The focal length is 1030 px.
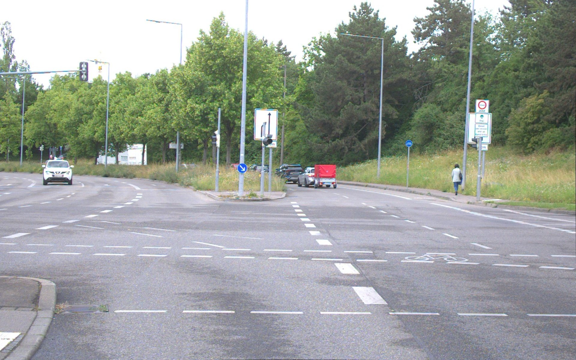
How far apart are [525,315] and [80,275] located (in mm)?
5775

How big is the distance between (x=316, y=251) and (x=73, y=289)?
6729 mm

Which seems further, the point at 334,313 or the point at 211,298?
the point at 211,298

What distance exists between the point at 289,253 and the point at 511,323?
26.0 ft

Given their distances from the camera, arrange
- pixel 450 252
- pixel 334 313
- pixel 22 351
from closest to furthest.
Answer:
pixel 22 351 → pixel 334 313 → pixel 450 252

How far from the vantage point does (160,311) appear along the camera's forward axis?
10.4 meters

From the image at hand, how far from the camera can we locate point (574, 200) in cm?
4078

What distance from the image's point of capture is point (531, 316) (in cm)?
1032

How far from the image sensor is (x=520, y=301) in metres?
11.7

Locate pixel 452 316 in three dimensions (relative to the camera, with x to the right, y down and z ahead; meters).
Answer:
(1.65, 1.38, 10.22)

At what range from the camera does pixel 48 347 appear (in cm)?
832

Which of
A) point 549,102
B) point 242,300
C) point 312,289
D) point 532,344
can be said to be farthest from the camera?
point 549,102

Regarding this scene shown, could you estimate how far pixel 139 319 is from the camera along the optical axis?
989cm

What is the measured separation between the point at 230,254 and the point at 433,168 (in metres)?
60.7

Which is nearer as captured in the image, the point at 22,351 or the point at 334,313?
the point at 22,351

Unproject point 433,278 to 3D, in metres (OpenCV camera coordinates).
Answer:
(1.95, 1.34, 13.63)

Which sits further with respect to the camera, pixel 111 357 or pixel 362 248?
pixel 362 248

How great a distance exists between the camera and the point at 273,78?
205ft

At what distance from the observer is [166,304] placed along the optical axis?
10.8m

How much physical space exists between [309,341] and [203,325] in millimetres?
1240

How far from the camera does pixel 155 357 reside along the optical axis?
26.2 ft

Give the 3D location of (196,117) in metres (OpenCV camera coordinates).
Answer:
(-5.32, -3.49, 61.29)

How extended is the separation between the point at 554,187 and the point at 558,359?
38674mm
